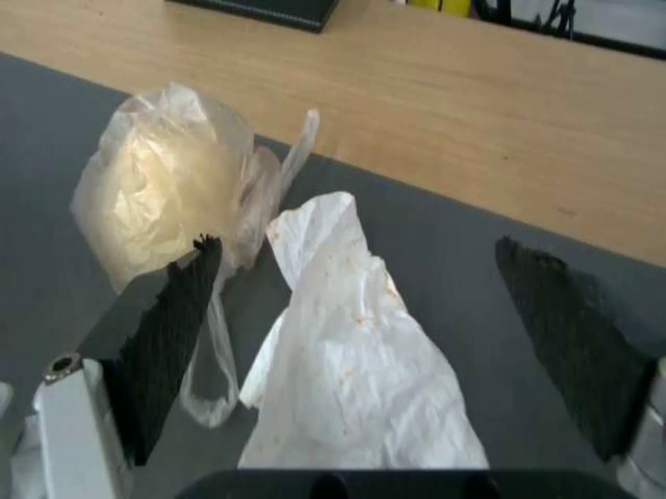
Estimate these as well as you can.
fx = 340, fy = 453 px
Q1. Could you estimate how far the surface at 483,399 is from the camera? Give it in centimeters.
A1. 16.3 centimeters.

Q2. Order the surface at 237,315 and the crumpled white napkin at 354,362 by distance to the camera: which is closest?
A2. The crumpled white napkin at 354,362.

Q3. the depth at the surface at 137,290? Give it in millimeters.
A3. 88 millimeters.

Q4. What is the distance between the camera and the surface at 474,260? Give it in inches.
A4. 8.2 inches.

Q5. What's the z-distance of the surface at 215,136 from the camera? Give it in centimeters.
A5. 15.9 centimeters.

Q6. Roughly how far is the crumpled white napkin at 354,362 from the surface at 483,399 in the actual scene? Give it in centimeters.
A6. 6.9 centimeters.

